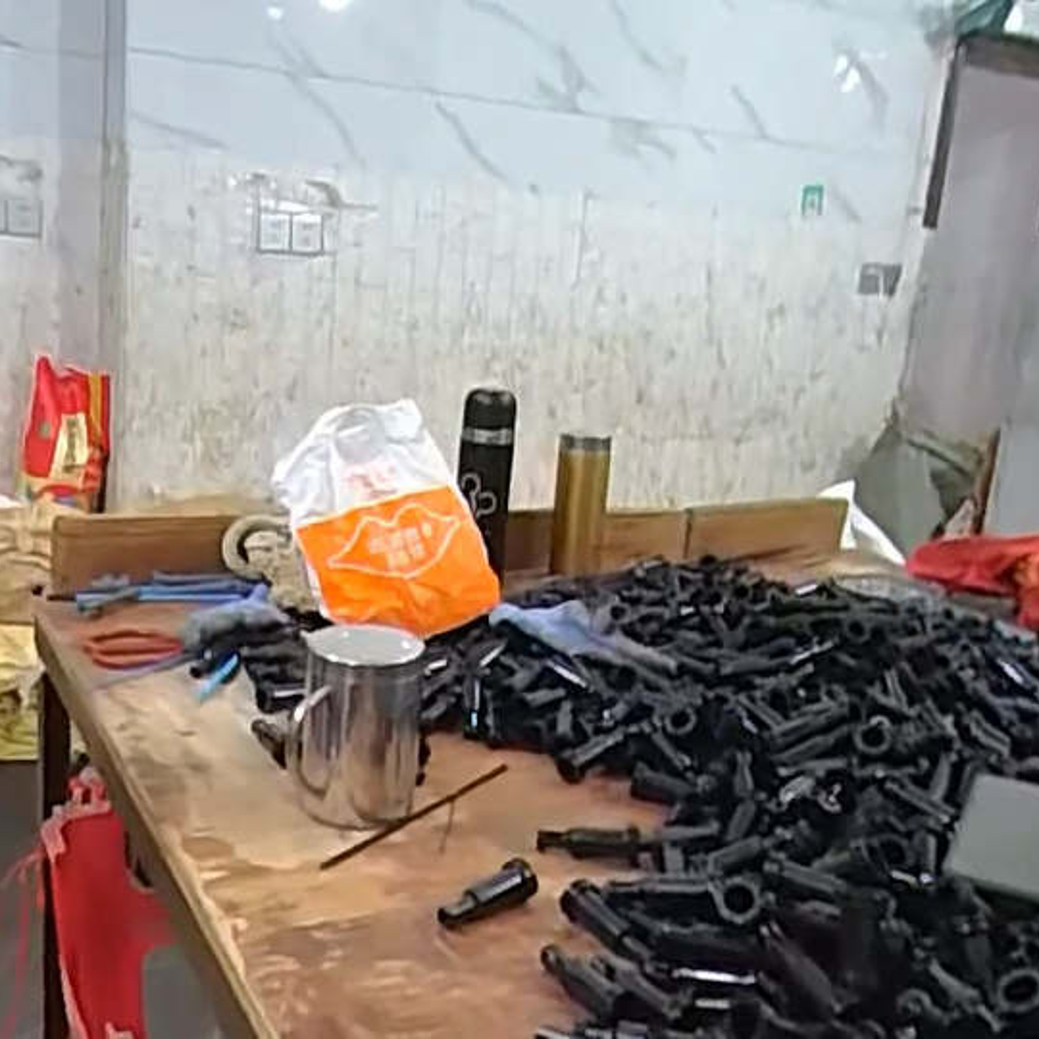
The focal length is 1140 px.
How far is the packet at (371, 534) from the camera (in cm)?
112.6
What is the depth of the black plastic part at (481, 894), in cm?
67.5
